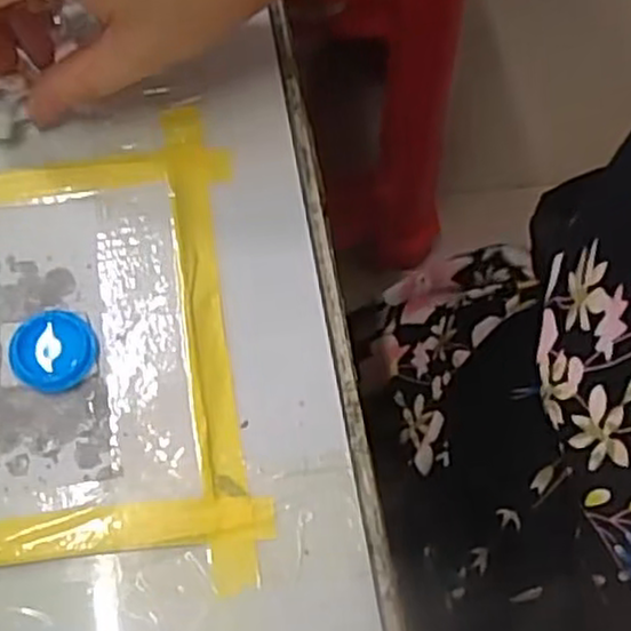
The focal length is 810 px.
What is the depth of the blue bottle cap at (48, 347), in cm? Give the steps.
Opposite edges: (7, 352), (99, 352)
Physical size ≈ 3.2 cm
Size in the image = 99 - 7 = 92 px
Distance from the camera = focal length * physical size / size in the image = 810 * 3.2 / 92 = 28.2 cm
